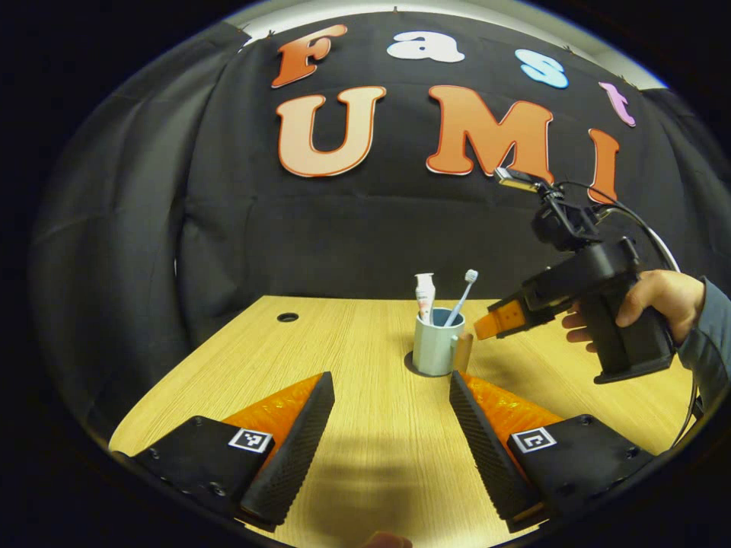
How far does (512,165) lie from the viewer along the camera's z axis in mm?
530

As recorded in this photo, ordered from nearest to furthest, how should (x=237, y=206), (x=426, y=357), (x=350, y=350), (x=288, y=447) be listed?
(x=288, y=447) → (x=426, y=357) → (x=350, y=350) → (x=237, y=206)

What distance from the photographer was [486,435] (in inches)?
2.83

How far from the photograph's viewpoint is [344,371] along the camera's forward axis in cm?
37.6

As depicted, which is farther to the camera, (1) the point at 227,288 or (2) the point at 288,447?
(1) the point at 227,288

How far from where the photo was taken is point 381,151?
22.34 inches

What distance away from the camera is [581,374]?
28.0 centimetres

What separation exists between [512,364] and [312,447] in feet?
1.36

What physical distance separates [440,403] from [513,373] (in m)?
0.16

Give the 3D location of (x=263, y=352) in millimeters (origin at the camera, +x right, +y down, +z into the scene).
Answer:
(-202, 170, 425)

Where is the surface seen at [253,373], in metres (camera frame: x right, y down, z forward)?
(-0.196, 0.190, 0.355)

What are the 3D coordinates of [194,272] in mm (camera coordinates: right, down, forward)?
(-509, -10, 592)

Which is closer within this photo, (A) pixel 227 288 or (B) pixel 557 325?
(B) pixel 557 325

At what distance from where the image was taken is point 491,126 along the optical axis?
48.9cm

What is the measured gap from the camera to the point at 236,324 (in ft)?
1.74

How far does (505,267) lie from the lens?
645mm

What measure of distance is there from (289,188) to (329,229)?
182 mm

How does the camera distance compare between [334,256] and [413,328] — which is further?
[334,256]

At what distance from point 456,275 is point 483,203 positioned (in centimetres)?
24.8

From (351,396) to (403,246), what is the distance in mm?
466

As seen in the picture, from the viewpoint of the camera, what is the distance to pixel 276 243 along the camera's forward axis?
2.260 ft

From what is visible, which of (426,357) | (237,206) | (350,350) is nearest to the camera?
(426,357)

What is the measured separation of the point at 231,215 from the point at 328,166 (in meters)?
0.33
